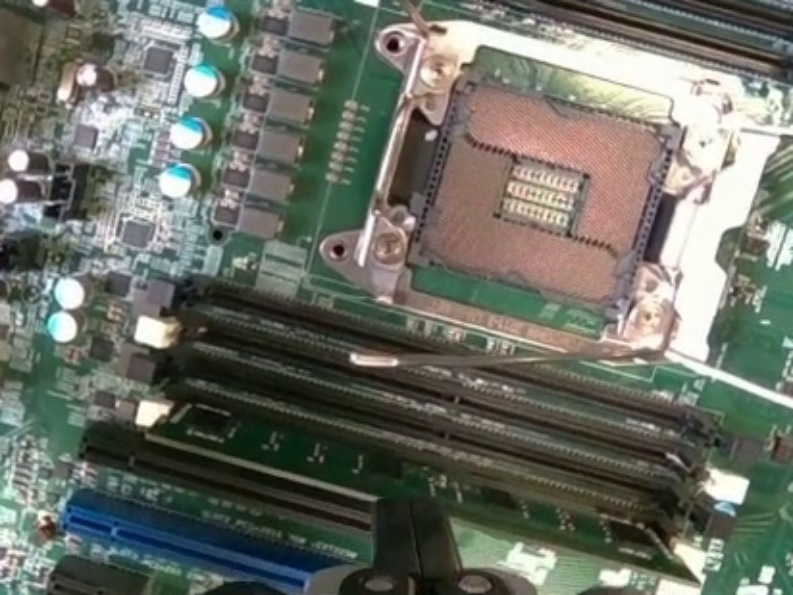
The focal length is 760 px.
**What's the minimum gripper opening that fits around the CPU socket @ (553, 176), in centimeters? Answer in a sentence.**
The estimated width of the CPU socket @ (553, 176) is 8.6 cm.

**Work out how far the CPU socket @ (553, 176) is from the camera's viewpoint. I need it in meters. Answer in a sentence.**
The distance from the camera to the CPU socket @ (553, 176) is 0.198 m.

